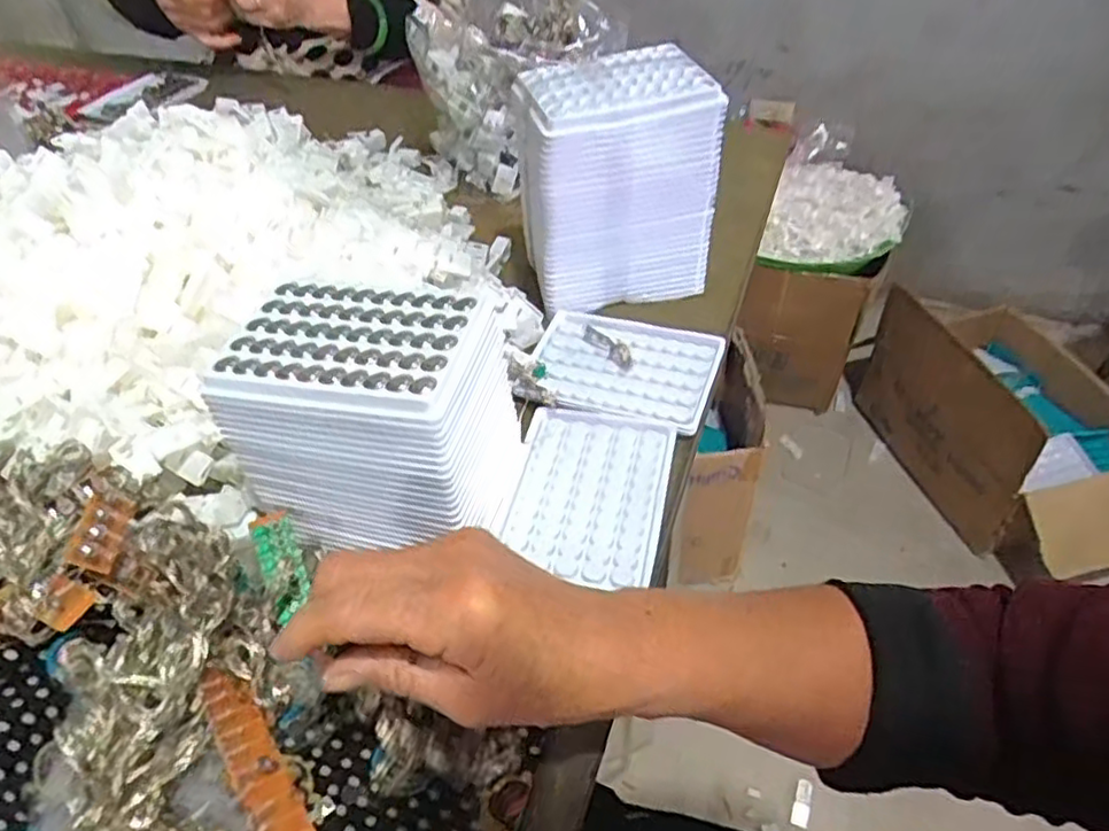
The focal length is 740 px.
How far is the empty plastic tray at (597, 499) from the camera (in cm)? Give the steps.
Edge pixels: (604, 416), (574, 583)
Physical size ≈ 10.5 cm
Size in pixels = √((604 − 574)² + (583 − 416)²) = 170 px
Distance = focal length × physical size ÷ size in pixels = 740 × 10.5 ÷ 170 = 45.7 cm
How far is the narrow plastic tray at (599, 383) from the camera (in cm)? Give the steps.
Edge pixels: (535, 348), (712, 391)
Physical size ≈ 13.0 cm
Size in pixels = √((712 − 535)² + (391 − 348)²) = 182 px
Distance = focal length × physical size ÷ size in pixels = 740 × 13.0 ÷ 182 = 52.9 cm
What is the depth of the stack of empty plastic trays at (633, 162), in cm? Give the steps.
Edge pixels: (619, 51), (619, 302)
Physical size ≈ 19.0 cm
Size in pixels = 302 − 51 = 251 px
Distance = focal length × physical size ÷ size in pixels = 740 × 19.0 ÷ 251 = 56.0 cm
